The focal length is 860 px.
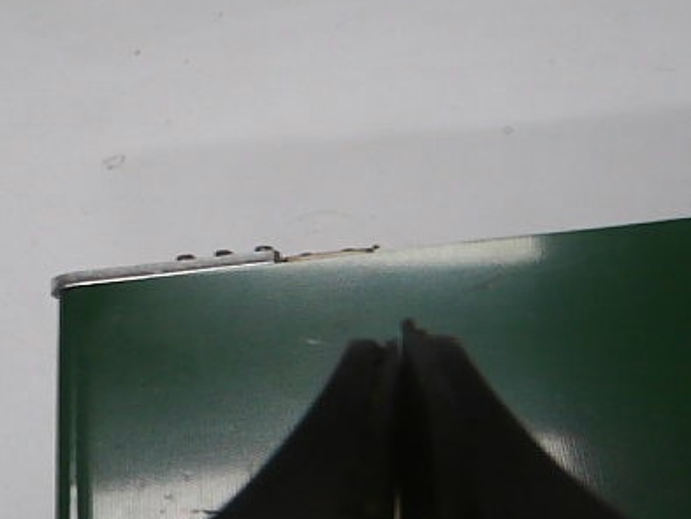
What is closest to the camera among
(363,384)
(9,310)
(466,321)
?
(363,384)

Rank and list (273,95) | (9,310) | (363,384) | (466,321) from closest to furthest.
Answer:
(363,384)
(466,321)
(9,310)
(273,95)

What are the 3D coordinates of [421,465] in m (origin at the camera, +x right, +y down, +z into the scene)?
(0.009, 0.023, 0.099)

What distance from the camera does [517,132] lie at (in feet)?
1.296

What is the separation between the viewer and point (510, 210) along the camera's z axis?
0.385 m

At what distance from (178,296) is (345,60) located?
0.157 m

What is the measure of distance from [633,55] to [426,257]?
17.5 centimetres

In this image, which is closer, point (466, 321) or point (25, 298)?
point (466, 321)

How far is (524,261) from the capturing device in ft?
1.013

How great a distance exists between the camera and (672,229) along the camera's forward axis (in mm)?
311

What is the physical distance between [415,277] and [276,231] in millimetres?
95

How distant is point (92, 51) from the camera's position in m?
0.408

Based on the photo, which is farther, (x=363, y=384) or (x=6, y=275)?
(x=6, y=275)

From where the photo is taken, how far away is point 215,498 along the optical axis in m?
0.291

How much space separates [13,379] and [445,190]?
0.653 ft

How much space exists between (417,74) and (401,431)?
31.3cm

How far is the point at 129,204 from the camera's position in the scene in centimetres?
38.8

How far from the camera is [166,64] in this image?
40.6cm

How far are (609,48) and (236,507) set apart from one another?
37.7 centimetres

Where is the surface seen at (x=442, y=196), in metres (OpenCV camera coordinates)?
(0.044, -0.029, 0.387)

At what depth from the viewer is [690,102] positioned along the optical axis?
39.7 centimetres

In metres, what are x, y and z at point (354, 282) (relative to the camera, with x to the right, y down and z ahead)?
(0.003, 0.008, 0.308)

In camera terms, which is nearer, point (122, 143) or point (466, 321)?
point (466, 321)
